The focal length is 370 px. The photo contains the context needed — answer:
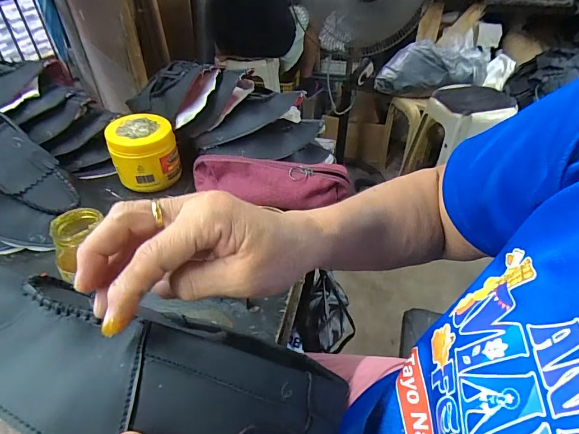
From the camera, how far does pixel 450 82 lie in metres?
1.358

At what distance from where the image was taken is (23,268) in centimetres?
47.8

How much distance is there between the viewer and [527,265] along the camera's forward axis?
20.9 centimetres

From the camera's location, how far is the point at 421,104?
150.5cm

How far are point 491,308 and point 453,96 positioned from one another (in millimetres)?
1228

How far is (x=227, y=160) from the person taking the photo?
20.49 inches

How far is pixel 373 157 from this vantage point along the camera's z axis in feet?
6.337

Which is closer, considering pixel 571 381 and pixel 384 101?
pixel 571 381

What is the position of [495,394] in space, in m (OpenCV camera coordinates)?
(0.107, 0.093, 0.191)

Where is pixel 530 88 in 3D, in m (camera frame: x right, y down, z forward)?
(0.906, -0.486, 1.383)

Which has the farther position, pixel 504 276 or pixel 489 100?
pixel 489 100

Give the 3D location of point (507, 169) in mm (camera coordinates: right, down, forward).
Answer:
(151, -33, 254)

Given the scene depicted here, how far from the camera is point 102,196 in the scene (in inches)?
22.38

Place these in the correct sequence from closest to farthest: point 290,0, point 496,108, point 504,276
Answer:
point 504,276 < point 496,108 < point 290,0

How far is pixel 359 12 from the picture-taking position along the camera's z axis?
1139mm

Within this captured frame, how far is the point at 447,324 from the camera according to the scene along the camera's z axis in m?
0.247

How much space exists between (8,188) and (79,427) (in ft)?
1.319

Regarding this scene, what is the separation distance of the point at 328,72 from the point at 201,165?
1828mm

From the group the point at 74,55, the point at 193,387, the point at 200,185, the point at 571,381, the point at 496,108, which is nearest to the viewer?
the point at 571,381

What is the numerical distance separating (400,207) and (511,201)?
0.296ft

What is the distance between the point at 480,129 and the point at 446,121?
0.118 meters

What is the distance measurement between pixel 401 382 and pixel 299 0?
190.3 centimetres

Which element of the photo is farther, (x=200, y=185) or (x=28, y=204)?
(x=200, y=185)
